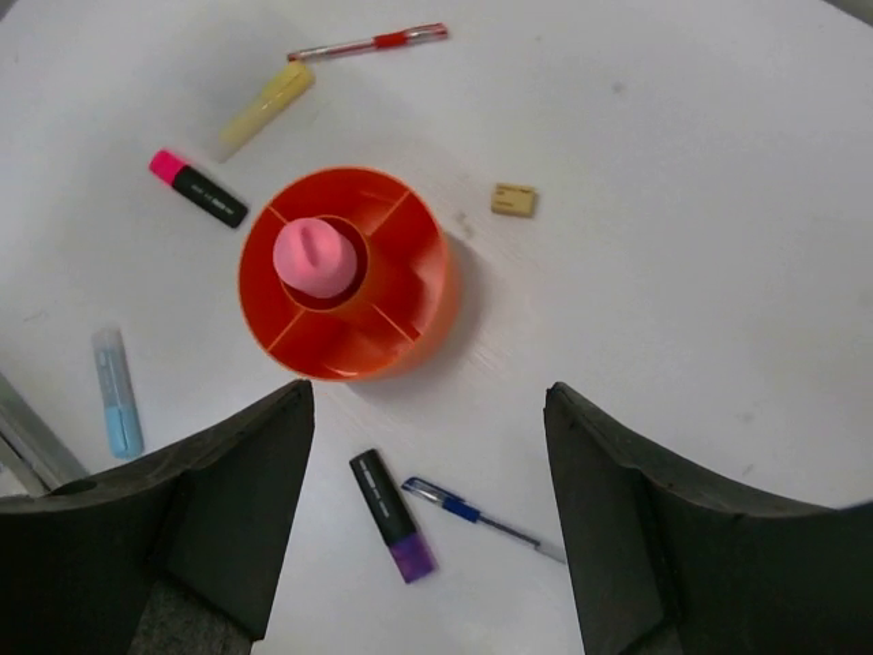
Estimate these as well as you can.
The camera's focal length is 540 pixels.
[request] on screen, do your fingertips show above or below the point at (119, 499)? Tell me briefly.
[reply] In the image, the fingertips are above the point at (119, 499).
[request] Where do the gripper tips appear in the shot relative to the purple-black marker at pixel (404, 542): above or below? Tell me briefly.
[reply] In the shot, the gripper tips are above the purple-black marker at pixel (404, 542).
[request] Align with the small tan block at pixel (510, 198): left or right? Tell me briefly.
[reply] Confirmed: right.
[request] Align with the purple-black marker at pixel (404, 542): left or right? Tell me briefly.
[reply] Confirmed: left.
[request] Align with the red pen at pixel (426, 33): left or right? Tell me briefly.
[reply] Confirmed: left.
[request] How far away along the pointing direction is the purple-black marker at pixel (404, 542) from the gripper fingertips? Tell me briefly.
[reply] The purple-black marker at pixel (404, 542): 0.054 metres.
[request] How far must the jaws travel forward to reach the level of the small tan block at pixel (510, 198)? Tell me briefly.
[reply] About 0.273 metres along the axis.
